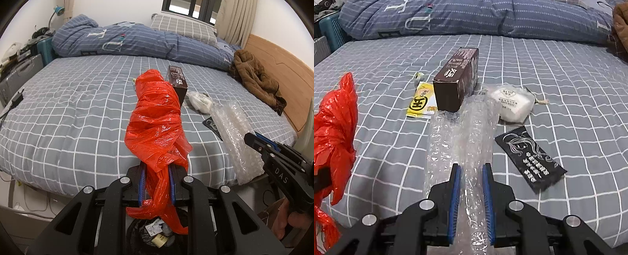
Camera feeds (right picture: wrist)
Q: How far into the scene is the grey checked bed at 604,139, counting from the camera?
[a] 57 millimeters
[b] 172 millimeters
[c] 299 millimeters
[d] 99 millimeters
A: c
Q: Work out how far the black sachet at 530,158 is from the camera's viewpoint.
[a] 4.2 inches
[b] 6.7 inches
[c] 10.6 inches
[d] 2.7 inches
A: c
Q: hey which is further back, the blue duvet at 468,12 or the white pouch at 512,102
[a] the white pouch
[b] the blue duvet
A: b
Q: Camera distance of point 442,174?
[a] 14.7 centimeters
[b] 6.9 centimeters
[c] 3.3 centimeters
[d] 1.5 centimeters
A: a
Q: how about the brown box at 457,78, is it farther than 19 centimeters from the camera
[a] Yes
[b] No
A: a
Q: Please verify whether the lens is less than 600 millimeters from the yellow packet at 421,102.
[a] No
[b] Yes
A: b
